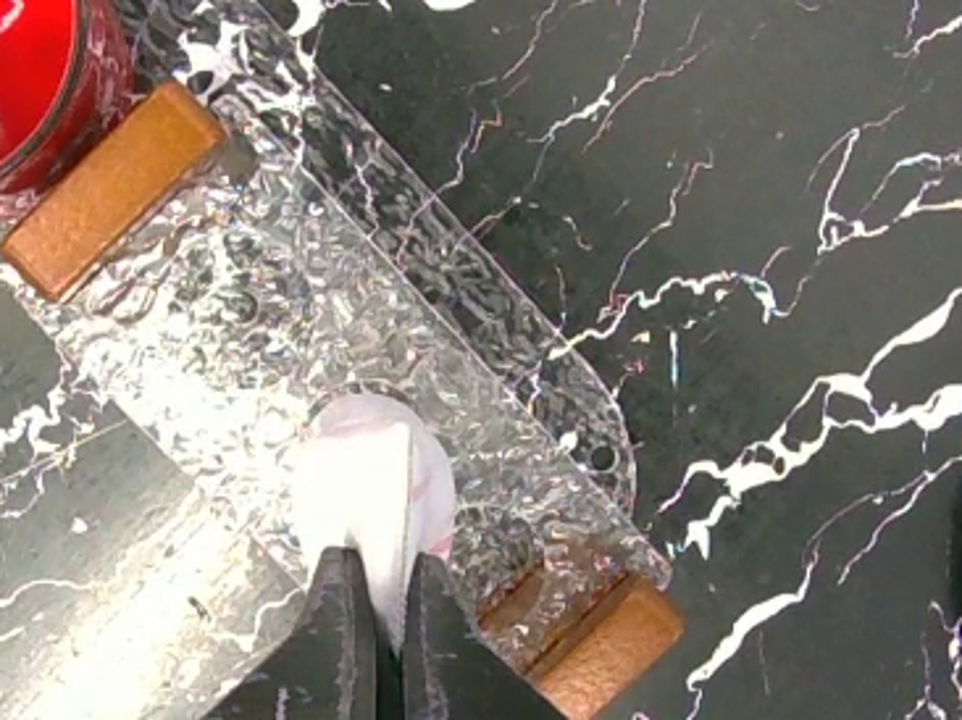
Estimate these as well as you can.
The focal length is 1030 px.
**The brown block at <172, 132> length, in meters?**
0.058 m.

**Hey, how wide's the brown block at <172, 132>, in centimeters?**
2.0 cm.

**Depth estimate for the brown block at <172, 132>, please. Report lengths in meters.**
0.242 m.

